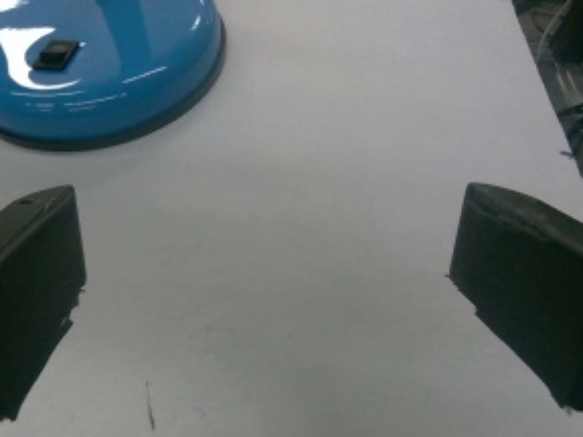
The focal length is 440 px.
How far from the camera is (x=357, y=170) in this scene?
19.6 cm

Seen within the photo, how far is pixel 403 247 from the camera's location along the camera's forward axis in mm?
176

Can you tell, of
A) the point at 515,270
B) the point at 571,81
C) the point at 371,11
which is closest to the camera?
the point at 515,270

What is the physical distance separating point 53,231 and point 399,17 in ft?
0.80

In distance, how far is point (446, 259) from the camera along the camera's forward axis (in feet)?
0.57

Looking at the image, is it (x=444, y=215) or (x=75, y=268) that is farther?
(x=444, y=215)

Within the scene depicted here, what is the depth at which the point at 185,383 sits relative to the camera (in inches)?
5.60

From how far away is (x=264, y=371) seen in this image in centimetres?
14.6

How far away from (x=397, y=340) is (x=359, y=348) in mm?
14

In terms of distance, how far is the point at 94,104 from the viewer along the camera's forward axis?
0.18 meters

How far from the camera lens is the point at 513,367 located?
0.15m

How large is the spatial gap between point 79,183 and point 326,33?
15.9cm

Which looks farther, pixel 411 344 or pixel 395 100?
pixel 395 100

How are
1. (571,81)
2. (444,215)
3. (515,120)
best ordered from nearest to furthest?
(444,215)
(515,120)
(571,81)

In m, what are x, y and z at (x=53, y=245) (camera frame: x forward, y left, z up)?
(0.078, 0.045, -0.005)

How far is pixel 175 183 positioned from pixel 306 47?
0.11 metres

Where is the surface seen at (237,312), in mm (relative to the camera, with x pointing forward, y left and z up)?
(157, 20, -34)

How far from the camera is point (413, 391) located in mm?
146

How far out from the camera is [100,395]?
138 mm

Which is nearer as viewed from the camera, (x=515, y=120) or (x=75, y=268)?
(x=75, y=268)

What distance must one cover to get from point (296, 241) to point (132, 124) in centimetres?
9.4

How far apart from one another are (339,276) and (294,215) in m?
0.03

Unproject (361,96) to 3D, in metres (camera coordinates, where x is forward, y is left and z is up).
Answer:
(0.223, -0.034, 0.061)
